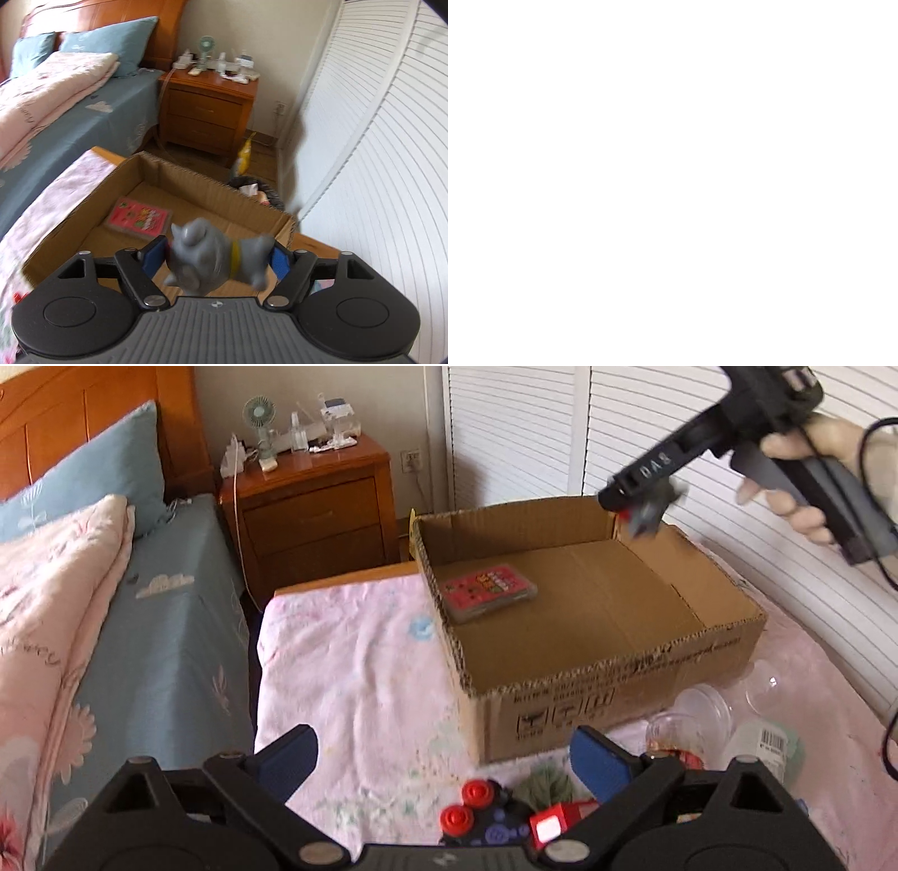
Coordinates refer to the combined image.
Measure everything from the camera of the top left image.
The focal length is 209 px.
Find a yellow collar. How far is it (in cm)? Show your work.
Position in the image: (235, 259)
Edge pixels: (234, 277), (236, 240)
Size in the image = √((236 − 234)² + (277 − 240)²) = 37 px
Real size ≈ 2.2 cm
Depth = focal length × real size ÷ size in the image = 209 × 2.2 ÷ 37 = 12.4 cm
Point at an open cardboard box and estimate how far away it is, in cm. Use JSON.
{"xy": [196, 176], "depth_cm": 28.5}
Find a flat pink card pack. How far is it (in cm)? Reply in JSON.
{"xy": [138, 218], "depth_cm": 27.6}
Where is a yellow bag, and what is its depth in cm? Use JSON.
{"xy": [244, 157], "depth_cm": 90.4}
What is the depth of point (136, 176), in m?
0.32
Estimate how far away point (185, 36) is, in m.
0.99
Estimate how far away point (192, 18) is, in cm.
91.3
